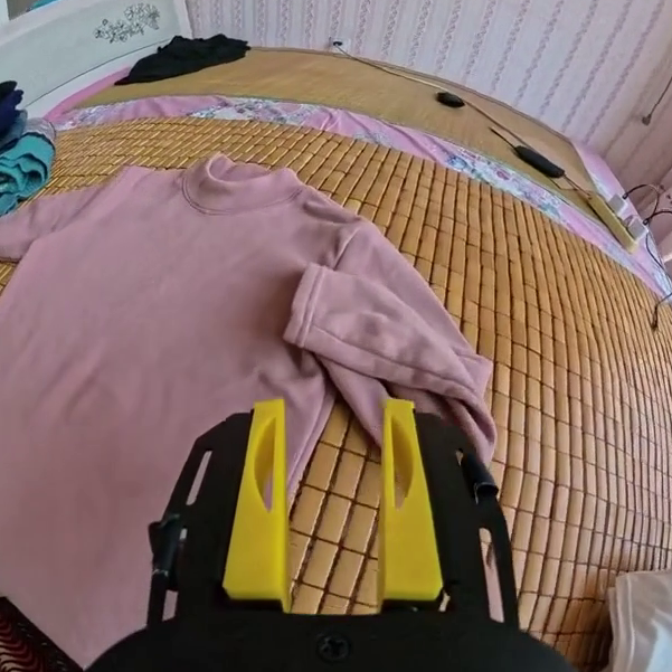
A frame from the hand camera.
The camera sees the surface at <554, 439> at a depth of 35.2 cm.
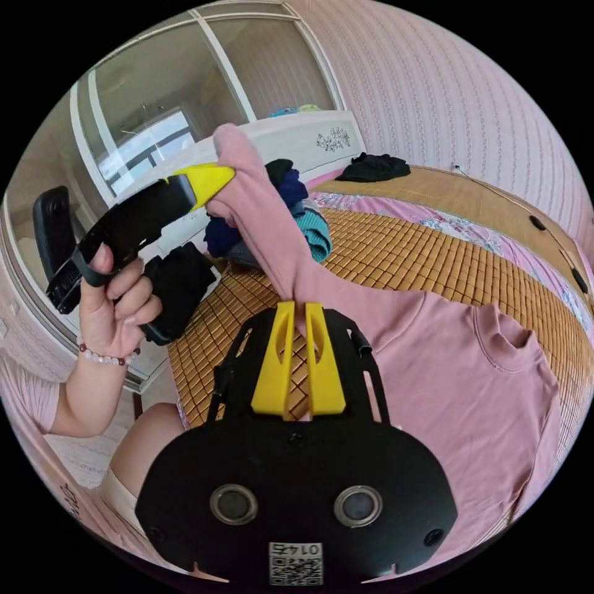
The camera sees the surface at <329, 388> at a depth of 6.5 cm.
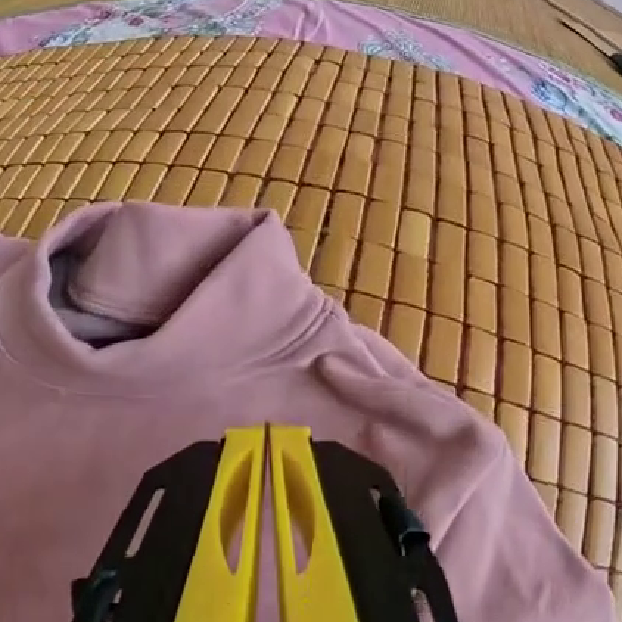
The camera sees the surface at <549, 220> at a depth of 36.0 cm.
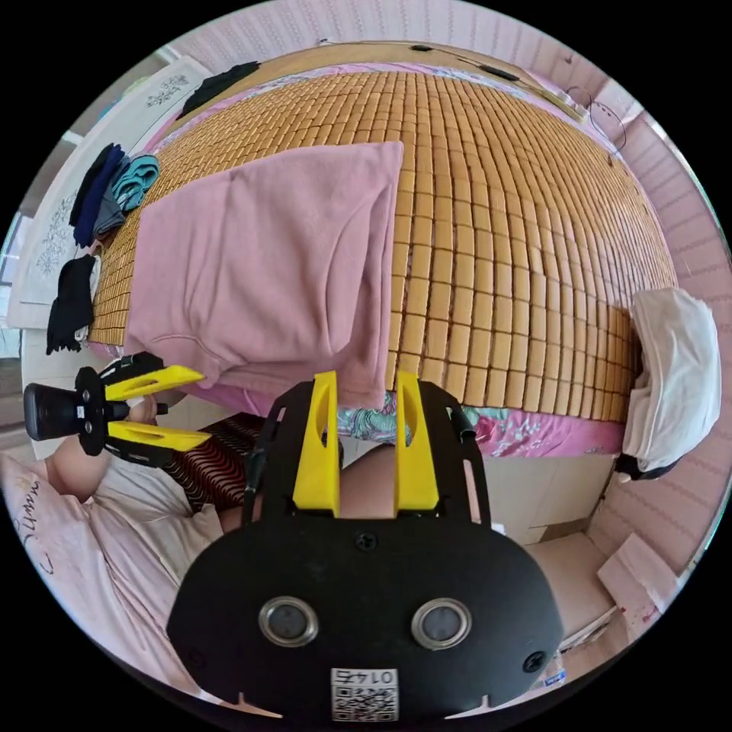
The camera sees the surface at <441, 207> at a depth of 23.5 cm.
